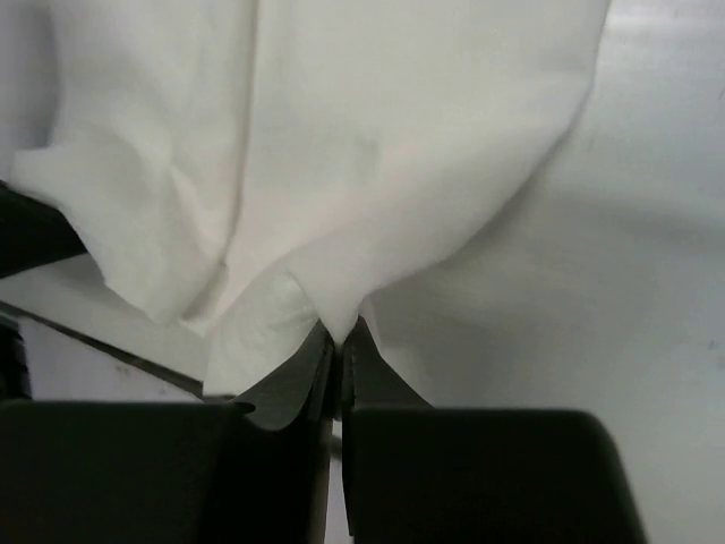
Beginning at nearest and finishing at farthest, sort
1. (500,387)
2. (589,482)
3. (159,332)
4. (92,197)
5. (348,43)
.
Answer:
(589,482) < (348,43) < (500,387) < (92,197) < (159,332)

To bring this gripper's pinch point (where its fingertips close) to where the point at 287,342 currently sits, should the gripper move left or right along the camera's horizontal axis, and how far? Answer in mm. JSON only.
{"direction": "left", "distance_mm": 21}

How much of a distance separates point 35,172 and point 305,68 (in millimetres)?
144

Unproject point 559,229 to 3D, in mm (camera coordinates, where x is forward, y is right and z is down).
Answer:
(158, 70, -18)

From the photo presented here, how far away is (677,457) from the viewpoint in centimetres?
16.8

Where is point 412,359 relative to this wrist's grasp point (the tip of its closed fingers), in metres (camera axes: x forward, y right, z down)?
(0.049, 0.029, 0.020)

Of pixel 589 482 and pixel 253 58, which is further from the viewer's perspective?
pixel 253 58

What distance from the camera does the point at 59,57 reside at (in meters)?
0.215

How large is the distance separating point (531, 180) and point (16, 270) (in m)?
0.224

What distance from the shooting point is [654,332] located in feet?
0.515

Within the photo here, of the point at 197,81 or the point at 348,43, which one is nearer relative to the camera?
the point at 348,43

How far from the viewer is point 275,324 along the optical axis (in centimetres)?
16.2

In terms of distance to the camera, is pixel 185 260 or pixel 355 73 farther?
pixel 185 260

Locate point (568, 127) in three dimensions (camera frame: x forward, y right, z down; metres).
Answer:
(0.145, 0.068, -0.050)

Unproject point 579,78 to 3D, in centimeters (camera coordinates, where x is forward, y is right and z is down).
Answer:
(13.9, 6.9, -6.3)

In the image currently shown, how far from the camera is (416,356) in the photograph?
0.646 feet

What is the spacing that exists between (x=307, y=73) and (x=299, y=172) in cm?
3.9

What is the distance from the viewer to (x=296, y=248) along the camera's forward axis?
18.8cm

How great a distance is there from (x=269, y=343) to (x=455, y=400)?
0.290 feet

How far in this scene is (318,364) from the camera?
3.90 inches

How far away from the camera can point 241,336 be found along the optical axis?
0.556ft

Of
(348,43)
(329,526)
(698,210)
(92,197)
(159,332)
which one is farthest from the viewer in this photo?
(159,332)

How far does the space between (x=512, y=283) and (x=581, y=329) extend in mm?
30

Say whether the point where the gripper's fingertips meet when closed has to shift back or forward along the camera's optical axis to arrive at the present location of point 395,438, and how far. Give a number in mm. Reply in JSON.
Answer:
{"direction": "back", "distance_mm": 117}

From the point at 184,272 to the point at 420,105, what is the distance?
0.133 metres

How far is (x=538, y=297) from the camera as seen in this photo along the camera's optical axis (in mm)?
168

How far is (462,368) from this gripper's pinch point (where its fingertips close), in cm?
6.8
